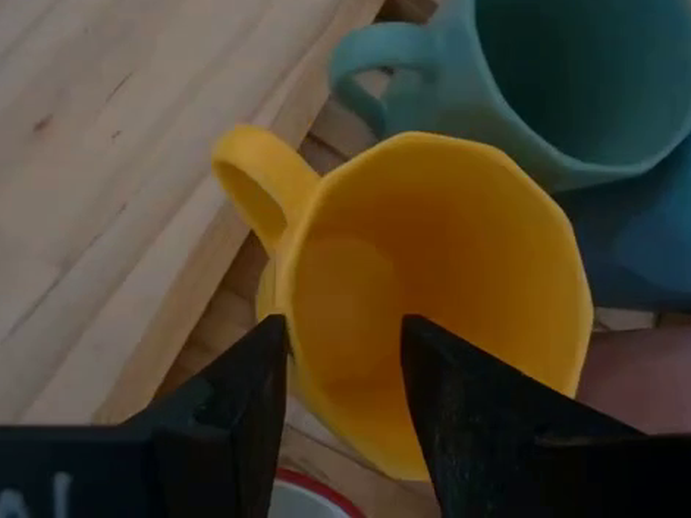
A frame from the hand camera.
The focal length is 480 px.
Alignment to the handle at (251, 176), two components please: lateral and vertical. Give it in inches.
1.0 inches left, then 1.2 inches up
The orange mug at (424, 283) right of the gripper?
Yes
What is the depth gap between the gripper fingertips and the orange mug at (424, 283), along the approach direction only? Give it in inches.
2.8 inches
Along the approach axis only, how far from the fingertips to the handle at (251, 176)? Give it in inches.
1.5 inches
